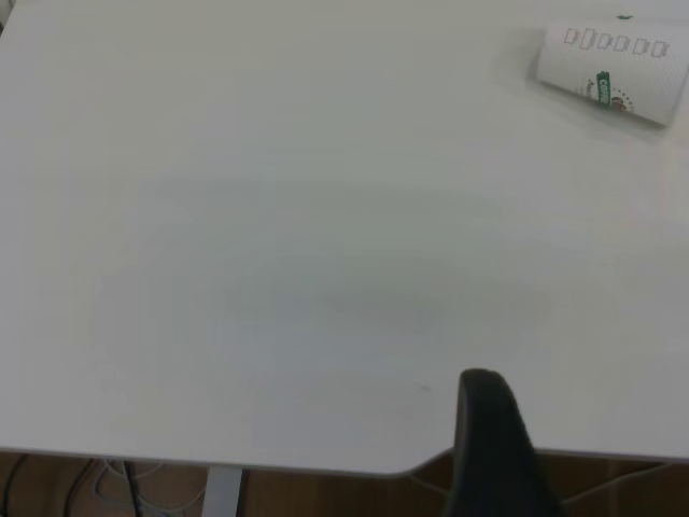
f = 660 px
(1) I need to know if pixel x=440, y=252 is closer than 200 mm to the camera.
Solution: No.
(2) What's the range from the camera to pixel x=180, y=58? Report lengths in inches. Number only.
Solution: 24.8
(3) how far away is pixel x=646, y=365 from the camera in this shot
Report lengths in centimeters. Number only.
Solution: 48.6
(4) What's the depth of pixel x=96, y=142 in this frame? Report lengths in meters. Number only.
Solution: 0.587
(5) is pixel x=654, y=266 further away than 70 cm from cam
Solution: No.
